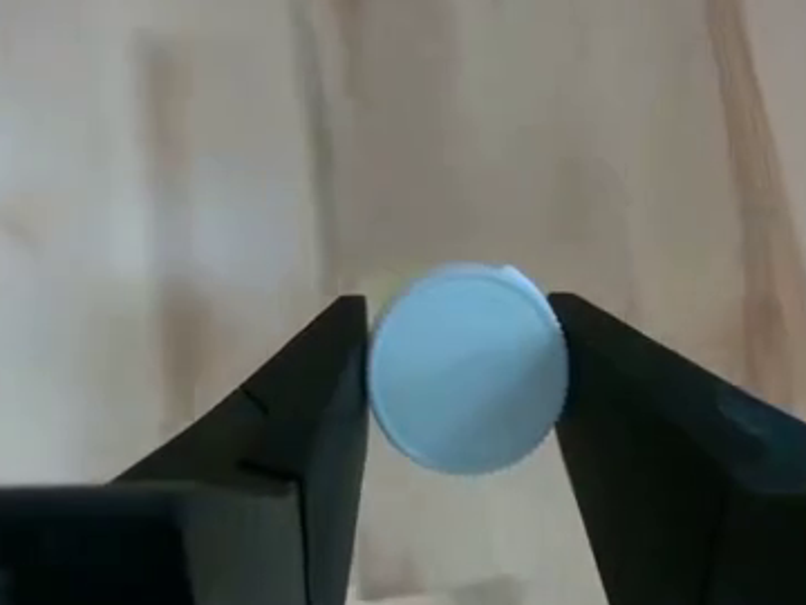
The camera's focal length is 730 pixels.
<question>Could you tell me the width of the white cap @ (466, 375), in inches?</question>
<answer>1.0in</answer>
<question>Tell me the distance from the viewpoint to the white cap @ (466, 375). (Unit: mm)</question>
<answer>91mm</answer>
